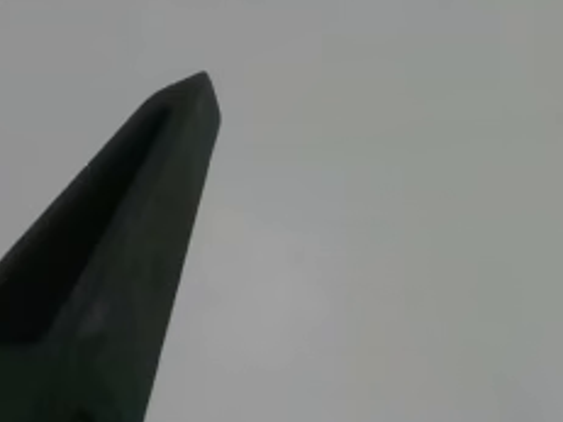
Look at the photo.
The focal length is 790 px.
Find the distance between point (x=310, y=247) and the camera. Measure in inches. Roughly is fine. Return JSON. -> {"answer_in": 11}
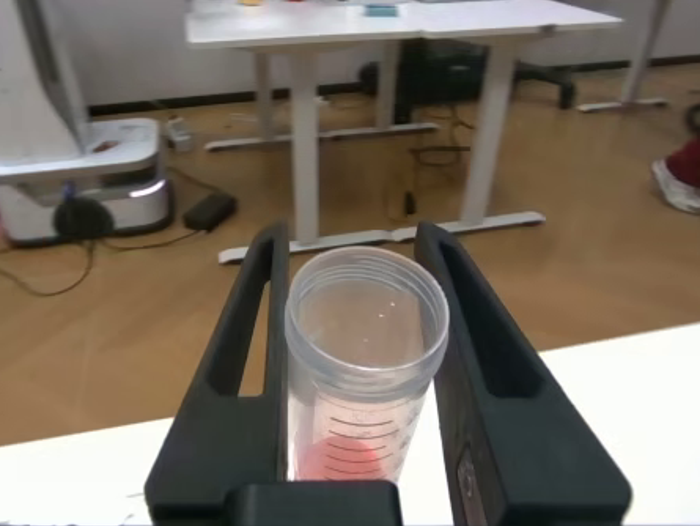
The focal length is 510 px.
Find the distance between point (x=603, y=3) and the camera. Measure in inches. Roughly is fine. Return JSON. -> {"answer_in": 132}
